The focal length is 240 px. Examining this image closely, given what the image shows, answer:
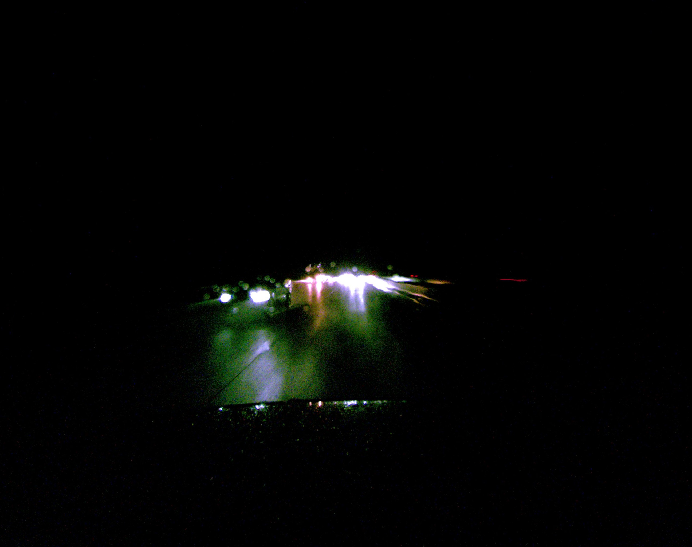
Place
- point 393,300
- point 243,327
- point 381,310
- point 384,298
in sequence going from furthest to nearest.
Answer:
point 384,298 > point 393,300 > point 381,310 > point 243,327

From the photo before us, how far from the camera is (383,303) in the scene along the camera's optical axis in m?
13.3

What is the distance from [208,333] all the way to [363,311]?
5911 mm

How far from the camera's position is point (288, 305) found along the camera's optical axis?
11.5 m

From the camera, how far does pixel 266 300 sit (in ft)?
29.3

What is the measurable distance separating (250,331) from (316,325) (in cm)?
207

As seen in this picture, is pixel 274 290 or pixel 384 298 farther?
pixel 384 298

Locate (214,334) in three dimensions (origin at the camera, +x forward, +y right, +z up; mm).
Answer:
(7323, -3995, -1749)

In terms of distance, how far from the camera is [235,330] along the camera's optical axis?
7.97 meters

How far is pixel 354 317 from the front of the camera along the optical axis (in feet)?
30.7

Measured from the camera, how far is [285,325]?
26.9ft

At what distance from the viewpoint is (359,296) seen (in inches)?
689

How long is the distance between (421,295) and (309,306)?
19.0ft

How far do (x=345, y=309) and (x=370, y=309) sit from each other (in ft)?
3.81

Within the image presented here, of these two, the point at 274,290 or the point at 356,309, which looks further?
the point at 356,309

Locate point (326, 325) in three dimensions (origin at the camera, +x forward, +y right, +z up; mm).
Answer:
(7797, -679, -1596)

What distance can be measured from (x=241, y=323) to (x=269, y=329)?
150 cm

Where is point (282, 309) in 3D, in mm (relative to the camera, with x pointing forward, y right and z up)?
(11823, -3138, -1625)

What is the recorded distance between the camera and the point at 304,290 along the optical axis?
980 inches

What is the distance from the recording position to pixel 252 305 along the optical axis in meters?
8.68

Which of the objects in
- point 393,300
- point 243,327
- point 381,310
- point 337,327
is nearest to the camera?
point 337,327

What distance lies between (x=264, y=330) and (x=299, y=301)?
7678 millimetres

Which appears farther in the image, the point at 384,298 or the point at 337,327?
the point at 384,298
